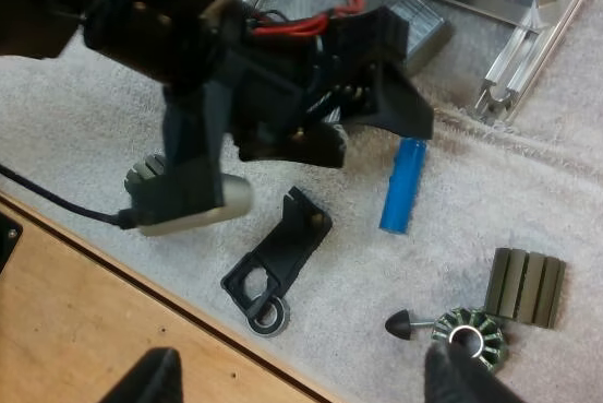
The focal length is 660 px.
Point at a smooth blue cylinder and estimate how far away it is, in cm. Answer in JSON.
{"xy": [410, 156], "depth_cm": 45.3}
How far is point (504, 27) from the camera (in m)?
0.461
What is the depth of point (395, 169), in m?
0.459
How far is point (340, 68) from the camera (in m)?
0.330
